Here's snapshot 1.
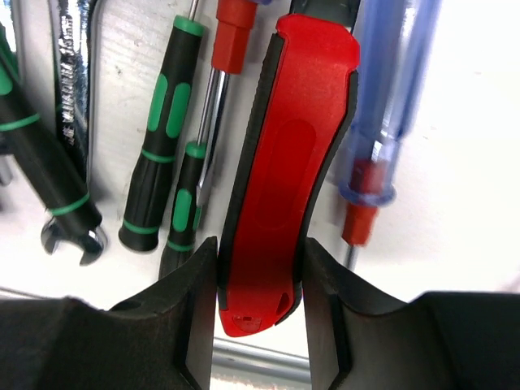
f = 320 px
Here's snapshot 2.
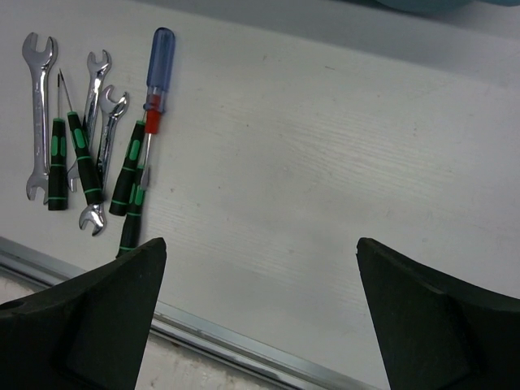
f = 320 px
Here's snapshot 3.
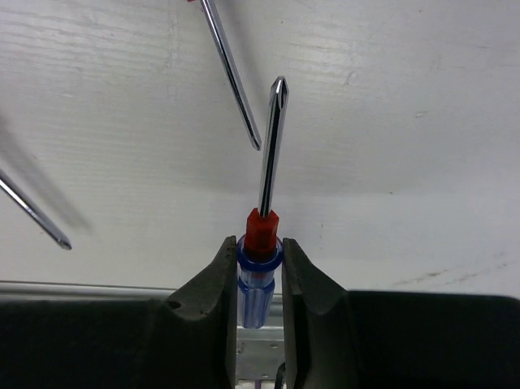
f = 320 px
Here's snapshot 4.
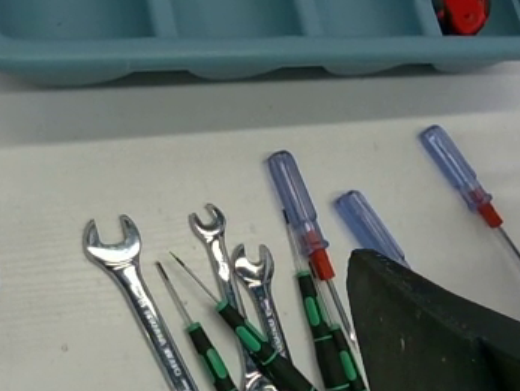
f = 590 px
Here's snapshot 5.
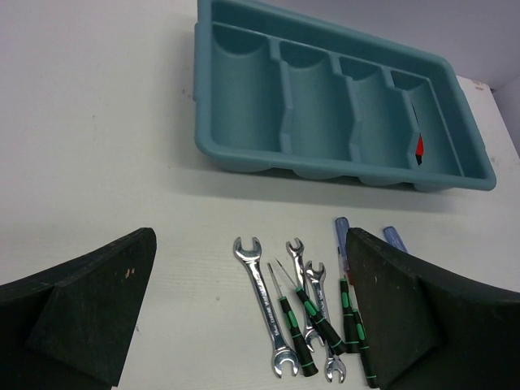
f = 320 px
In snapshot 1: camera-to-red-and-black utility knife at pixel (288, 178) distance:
115 mm
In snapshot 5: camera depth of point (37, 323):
71 mm
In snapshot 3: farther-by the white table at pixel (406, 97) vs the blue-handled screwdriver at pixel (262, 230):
23 mm
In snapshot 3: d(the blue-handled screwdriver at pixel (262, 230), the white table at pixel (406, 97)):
89 mm
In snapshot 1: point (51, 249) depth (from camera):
157 mm
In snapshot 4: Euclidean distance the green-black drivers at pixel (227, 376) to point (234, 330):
31 mm
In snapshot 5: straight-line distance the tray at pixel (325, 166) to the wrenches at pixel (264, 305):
196 mm
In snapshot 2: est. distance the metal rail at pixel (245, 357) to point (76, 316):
270 mm
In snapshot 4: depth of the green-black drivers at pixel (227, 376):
382 mm
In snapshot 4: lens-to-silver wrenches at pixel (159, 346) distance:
374 mm
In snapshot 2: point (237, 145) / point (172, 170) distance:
71 mm
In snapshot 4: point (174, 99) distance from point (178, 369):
196 mm
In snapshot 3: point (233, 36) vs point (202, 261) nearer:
Point (233, 36)
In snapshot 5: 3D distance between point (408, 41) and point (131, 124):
628 mm
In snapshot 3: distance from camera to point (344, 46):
127 mm
